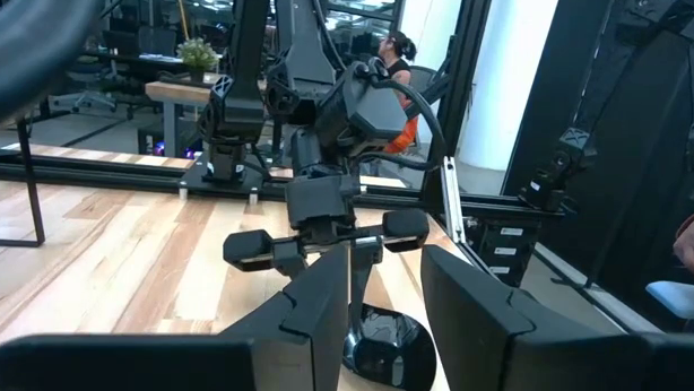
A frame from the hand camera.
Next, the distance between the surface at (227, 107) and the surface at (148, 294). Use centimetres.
~27.0 centimetres.

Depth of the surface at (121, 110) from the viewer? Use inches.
~164.6 inches.

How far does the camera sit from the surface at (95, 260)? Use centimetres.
~39.9 centimetres.

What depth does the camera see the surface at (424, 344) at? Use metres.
~0.303 metres.

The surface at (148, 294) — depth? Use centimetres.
~35.9 centimetres.

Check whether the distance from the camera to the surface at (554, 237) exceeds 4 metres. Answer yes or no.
No.

